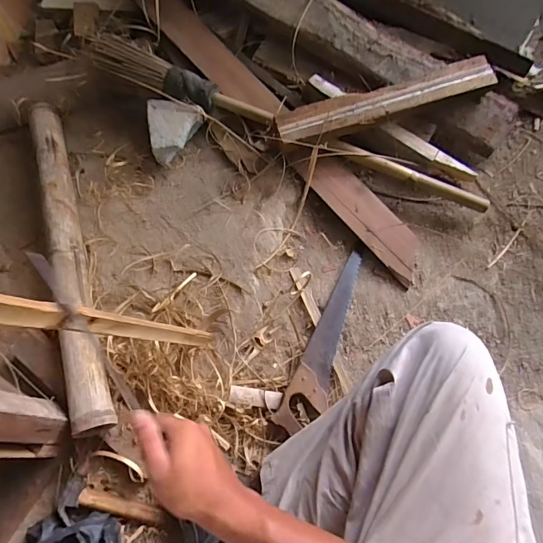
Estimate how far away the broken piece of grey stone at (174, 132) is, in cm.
88.7
